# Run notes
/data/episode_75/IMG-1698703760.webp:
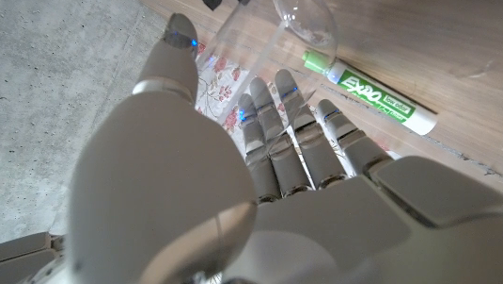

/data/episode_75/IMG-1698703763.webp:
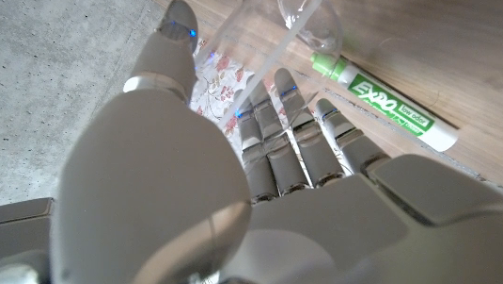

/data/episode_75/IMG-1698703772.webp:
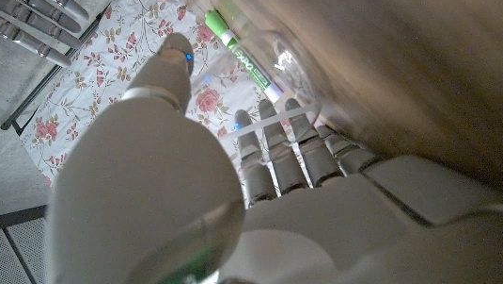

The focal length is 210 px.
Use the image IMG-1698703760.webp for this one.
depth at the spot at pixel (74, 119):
73 cm
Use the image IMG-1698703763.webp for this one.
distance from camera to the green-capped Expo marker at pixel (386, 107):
16 cm
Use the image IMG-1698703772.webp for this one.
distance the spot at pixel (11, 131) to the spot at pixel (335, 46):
140 cm
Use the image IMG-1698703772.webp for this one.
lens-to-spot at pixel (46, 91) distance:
86 cm
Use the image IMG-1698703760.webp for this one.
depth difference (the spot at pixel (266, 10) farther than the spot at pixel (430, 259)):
6 cm
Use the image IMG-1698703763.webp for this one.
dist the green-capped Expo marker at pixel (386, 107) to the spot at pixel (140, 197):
17 cm
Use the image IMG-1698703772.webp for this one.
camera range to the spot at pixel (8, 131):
94 cm
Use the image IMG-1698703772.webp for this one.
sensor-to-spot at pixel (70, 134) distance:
81 cm
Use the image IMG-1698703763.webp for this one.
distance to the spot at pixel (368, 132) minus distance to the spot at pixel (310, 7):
24 cm
